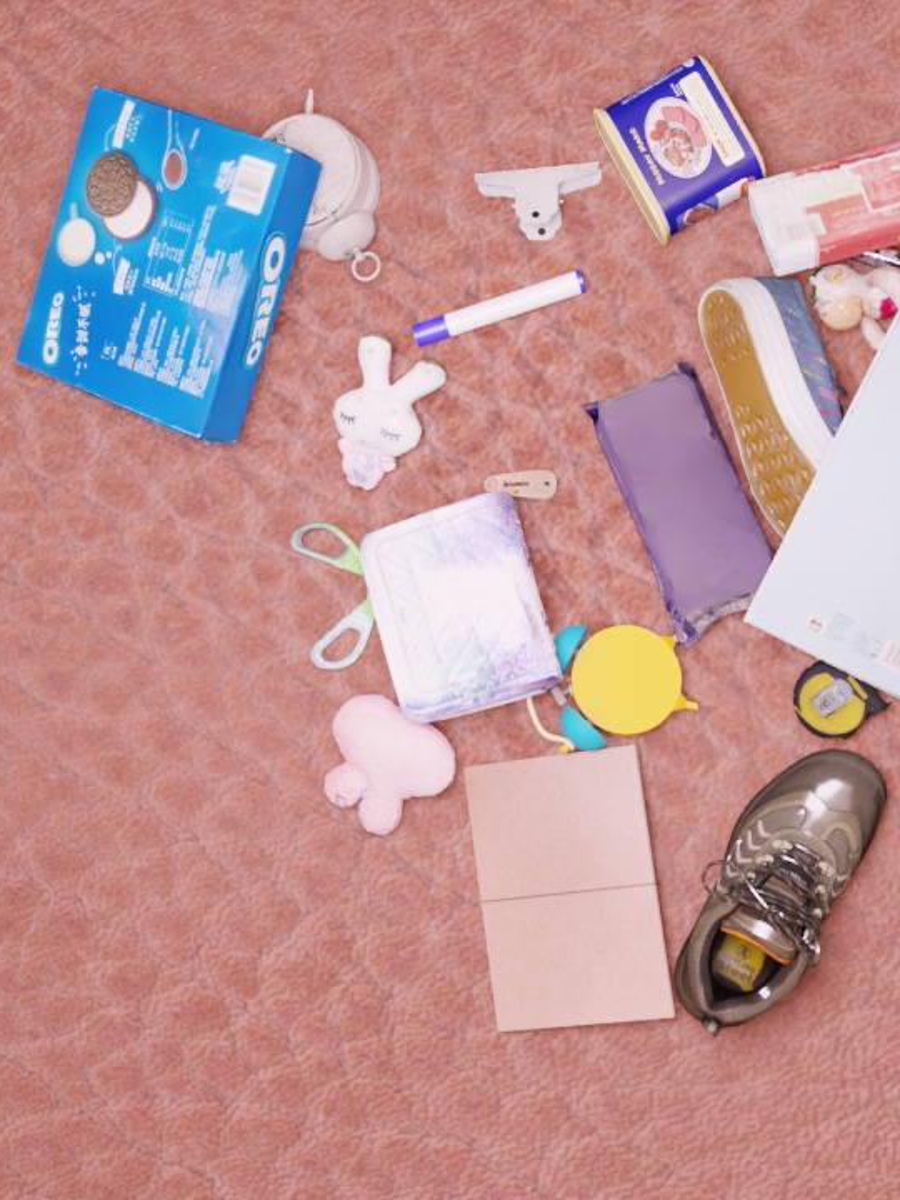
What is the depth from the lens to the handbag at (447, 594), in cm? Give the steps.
Opposite edges: (430, 511), (484, 711)
Physical span parallel to the image plane ≈ 16.1 cm
Span in the image = √((484 - 430)² + (711 - 511)²) = 207 px
Focal length ≈ 1530 px
Depth = focal length · physical span / span in the image = 1530 · 16.1 / 207 = 119.0 cm
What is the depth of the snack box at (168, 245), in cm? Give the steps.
Opposite edges: (213, 120), (123, 408)
Physical span parallel to the image plane ≈ 24.3 cm
Span in the image = √((213 - 123)² + (408 - 120)²) = 302 px
Depth = focal length · physical span / span in the image = 1530 · 24.3 / 302 = 123.1 cm
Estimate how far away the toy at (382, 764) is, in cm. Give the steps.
Opposite edges: (338, 709), (443, 792)
Physical span parallel to the image plane ≈ 10.7 cm
Span in the image = √((443 - 338)² + (792 - 709)²) = 134 px
Depth = focal length · physical span / span in the image = 1530 · 10.7 / 134 = 122.2 cm
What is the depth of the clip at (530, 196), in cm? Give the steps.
Opposite edges: (477, 189), (602, 176)
Physical span parallel to the image plane ≈ 10.1 cm
Span in the image = √((602 - 477)² + (189 - 176)²) = 126 px
Depth = focal length · physical span / span in the image = 1530 · 10.1 / 126 = 122.6 cm
